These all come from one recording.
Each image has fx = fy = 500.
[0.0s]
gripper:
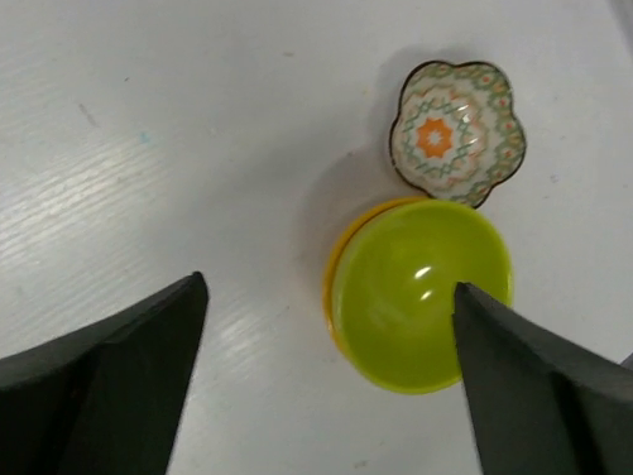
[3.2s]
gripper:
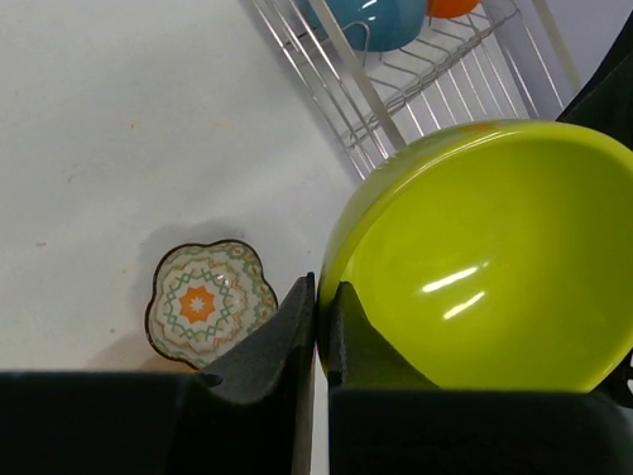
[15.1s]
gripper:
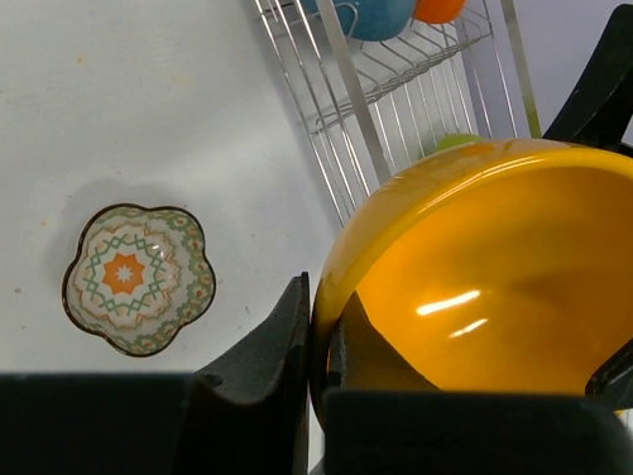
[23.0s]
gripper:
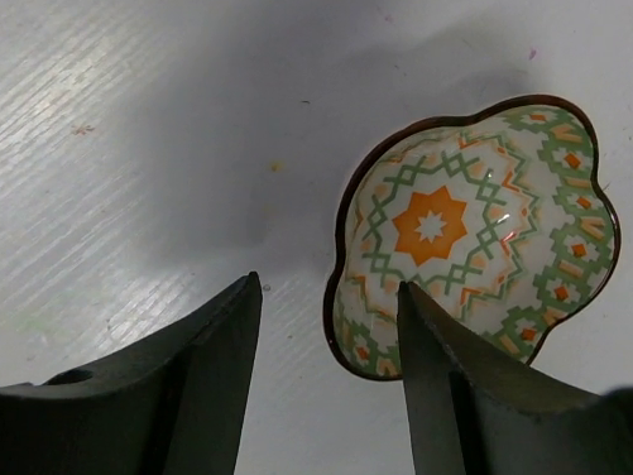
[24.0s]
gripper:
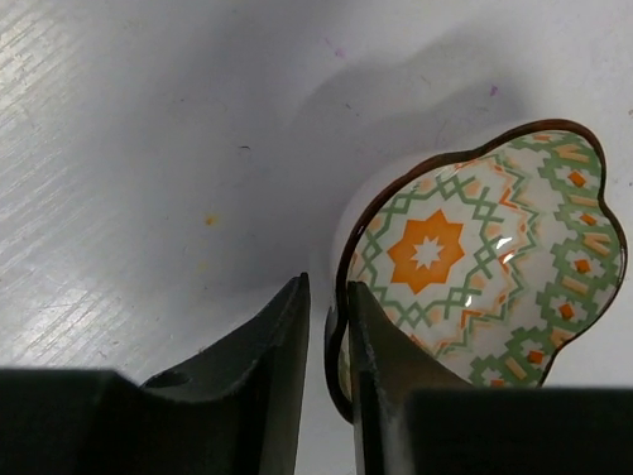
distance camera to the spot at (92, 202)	0.126 m.
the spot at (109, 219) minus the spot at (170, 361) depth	-0.023 m.
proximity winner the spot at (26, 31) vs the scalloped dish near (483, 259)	The spot at (26, 31).
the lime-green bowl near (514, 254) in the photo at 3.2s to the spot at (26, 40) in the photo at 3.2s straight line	0.347 m.
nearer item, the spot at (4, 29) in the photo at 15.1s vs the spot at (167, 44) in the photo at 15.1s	The spot at (4, 29) in the photo at 15.1s.
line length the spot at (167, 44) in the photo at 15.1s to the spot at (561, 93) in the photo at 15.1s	0.532 m.
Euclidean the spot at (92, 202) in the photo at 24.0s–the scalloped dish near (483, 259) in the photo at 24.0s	0.116 m.
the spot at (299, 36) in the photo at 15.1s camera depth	0.458 m.
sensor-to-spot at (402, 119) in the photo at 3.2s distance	0.535 m.
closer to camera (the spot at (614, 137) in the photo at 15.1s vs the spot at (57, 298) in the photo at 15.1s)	The spot at (614, 137) in the photo at 15.1s.
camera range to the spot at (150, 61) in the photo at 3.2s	0.390 m.
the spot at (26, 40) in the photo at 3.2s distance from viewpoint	0.345 m.
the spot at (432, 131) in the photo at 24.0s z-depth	0.150 m.
